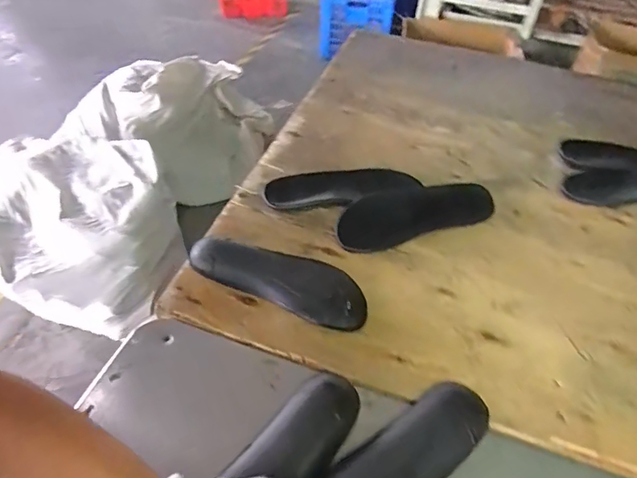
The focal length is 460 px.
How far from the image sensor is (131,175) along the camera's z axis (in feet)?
4.67

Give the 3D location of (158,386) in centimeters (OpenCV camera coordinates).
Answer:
(-20.0, 18.5, 57.5)

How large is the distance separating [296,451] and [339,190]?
42.3 centimetres

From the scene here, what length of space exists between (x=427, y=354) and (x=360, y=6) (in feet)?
8.08

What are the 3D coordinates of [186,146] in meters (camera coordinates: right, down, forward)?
(-0.557, -0.390, 1.949)

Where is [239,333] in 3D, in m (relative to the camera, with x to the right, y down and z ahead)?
(-0.107, 0.127, 0.619)

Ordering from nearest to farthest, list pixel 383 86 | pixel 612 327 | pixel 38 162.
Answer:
pixel 612 327
pixel 383 86
pixel 38 162

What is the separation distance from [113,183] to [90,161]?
0.15 meters

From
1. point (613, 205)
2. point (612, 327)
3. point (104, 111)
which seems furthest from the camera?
point (104, 111)

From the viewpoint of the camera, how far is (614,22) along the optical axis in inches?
84.69

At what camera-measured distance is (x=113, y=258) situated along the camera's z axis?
1267 millimetres

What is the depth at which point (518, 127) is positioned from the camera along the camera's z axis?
969 millimetres

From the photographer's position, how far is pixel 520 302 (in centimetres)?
66.2

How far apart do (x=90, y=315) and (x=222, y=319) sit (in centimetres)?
81.5

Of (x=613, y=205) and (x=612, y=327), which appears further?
(x=613, y=205)

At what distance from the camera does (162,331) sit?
61.6cm

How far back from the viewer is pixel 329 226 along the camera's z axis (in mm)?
736

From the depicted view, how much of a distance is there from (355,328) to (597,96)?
0.93 meters

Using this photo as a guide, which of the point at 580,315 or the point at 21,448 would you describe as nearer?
the point at 21,448

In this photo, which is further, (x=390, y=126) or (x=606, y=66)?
(x=606, y=66)

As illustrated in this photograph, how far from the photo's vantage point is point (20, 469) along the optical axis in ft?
1.16

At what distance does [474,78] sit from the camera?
1.23 m

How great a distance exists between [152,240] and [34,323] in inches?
19.70
